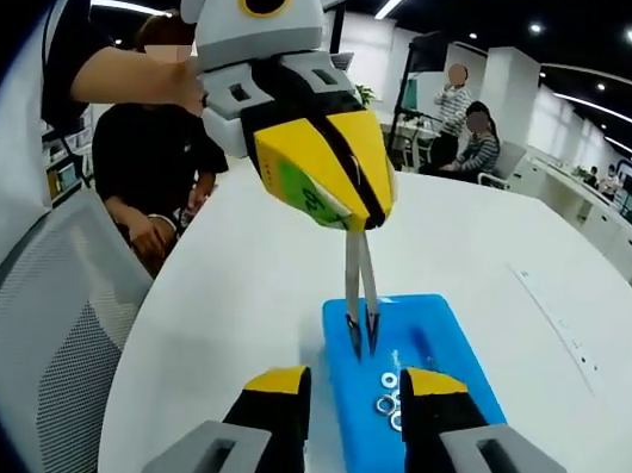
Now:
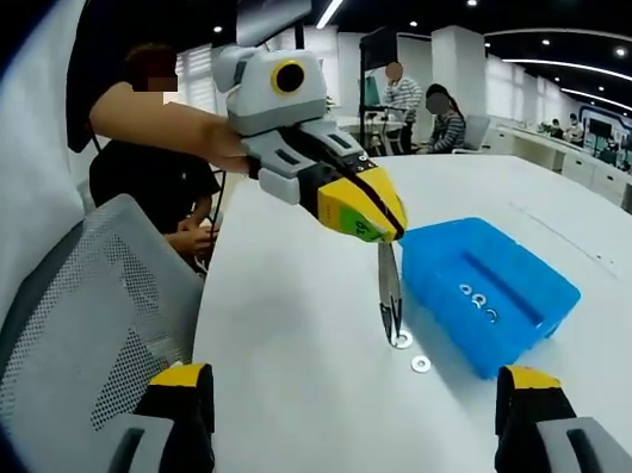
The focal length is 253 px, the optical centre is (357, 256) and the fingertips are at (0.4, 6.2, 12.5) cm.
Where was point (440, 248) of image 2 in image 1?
[392, 321]
